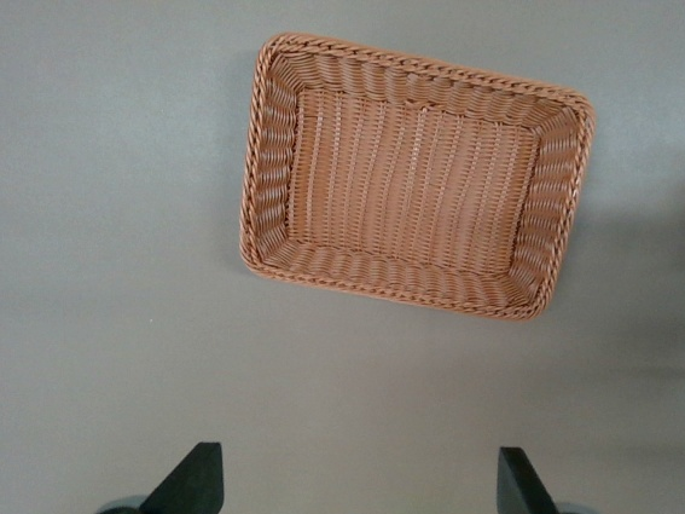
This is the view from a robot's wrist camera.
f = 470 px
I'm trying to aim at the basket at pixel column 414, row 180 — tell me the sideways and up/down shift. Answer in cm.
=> 3.8 to the right, 16.1 up
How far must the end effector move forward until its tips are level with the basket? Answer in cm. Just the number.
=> 39.4
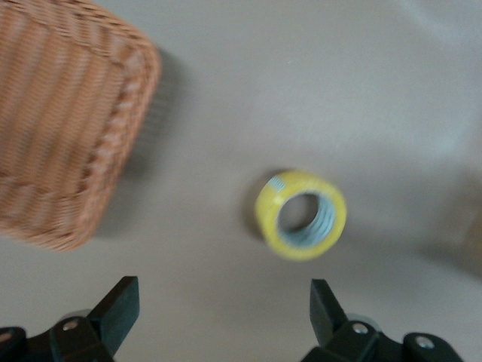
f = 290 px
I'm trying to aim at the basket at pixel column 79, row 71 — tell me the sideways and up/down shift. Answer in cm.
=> 17.2 to the left, 17.3 up
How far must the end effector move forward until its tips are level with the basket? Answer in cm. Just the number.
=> 17.3
